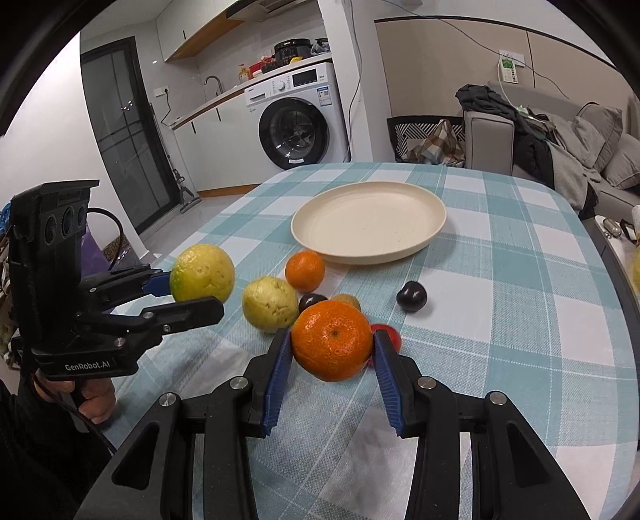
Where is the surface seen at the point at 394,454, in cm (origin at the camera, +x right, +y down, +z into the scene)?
(3.9, 11.1, 12.0)

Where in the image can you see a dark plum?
(312, 300)

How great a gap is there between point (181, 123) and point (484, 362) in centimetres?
257.1

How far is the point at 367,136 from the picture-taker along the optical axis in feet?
3.743

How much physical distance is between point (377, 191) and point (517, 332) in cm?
28.7

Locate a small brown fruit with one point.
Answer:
(348, 300)

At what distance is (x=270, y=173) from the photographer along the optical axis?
1624 millimetres

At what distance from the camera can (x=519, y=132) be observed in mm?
621

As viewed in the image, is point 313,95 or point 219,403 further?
point 313,95

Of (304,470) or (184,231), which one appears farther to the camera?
(184,231)

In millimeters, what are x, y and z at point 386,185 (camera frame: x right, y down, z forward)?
(85, -142, 359)

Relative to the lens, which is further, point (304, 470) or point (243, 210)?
point (243, 210)

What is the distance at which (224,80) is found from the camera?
63.11 inches

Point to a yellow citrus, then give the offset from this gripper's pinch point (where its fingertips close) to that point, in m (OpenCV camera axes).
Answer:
(271, 305), offset (-0.048, -0.015, 0.056)

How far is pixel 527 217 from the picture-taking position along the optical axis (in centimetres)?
27.3

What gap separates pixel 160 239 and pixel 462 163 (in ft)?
7.729

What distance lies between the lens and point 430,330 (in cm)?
18.6

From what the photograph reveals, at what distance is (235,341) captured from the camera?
21.5 cm

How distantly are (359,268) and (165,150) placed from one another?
2502mm

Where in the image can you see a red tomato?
(395, 337)

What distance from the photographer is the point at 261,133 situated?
1.276m
